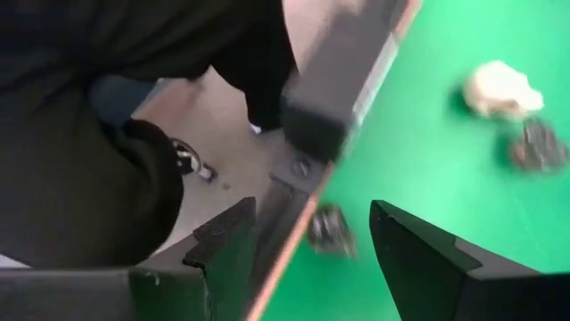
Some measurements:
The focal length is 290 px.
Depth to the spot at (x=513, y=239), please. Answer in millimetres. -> 134 mm
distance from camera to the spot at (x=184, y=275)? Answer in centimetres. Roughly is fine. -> 5 cm
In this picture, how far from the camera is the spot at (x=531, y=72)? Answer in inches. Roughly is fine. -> 6 in
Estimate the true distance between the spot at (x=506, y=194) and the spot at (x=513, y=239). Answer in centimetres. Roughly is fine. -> 2 cm
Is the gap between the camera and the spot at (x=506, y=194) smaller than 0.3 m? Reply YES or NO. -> YES
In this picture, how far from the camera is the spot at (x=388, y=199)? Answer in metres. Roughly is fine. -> 0.14 m
